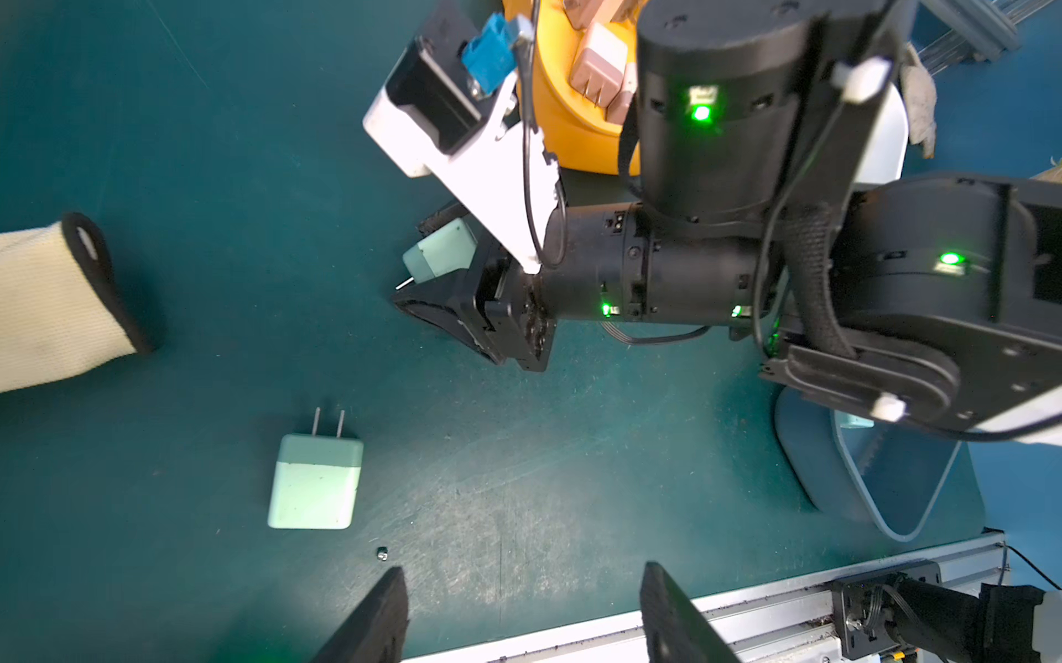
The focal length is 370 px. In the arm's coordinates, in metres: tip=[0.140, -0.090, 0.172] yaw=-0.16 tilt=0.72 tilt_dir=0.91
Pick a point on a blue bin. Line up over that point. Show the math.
Blue bin: pixel (853, 484)
Spot straight below the gripper: (428, 467)
Offset right in the image: about 0.359 m
Offset up in the image: about -0.029 m
Image right, in the arm's axes = (cos(yaw), sin(yaw)) = (cos(-0.16), sin(-0.16)) = (0.987, -0.159)
Image up, in the arm's axes = (-sin(yaw), cos(yaw)) = (0.159, 0.987)
Move = offset right * image right + offset up * image up = 0.359 * (0.987, -0.159) + (-0.029) * (0.159, 0.987) = (0.350, -0.086) m
New position = tip + move = (0.140, -0.090) + (0.350, -0.086) = (0.490, -0.176) m
Length of the move = sqrt(0.350^2 + (-0.086)^2) = 0.360 m
Lined up before the move (within 0.02 m)? 0.360 >= 0.02, so no
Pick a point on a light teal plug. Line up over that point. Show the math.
Light teal plug: pixel (318, 463)
Spot straight below the gripper: (428, 467)
Offset right in the image: about -0.061 m
Offset up in the image: about 0.009 m
Image right, in the arm's axes = (cos(yaw), sin(yaw)) = (cos(-0.16), sin(-0.16)) = (0.987, -0.159)
Image up, in the arm's axes = (-sin(yaw), cos(yaw)) = (0.159, 0.987)
Move = offset right * image right + offset up * image up = -0.061 * (0.987, -0.159) + 0.009 * (0.159, 0.987) = (-0.059, 0.019) m
New position = tip + move = (0.140, -0.090) + (-0.059, 0.019) = (0.081, -0.071) m
Length of the move = sqrt((-0.059)^2 + 0.019^2) = 0.062 m
Lined up before the move (within 0.02 m)? 0.062 >= 0.02, so no
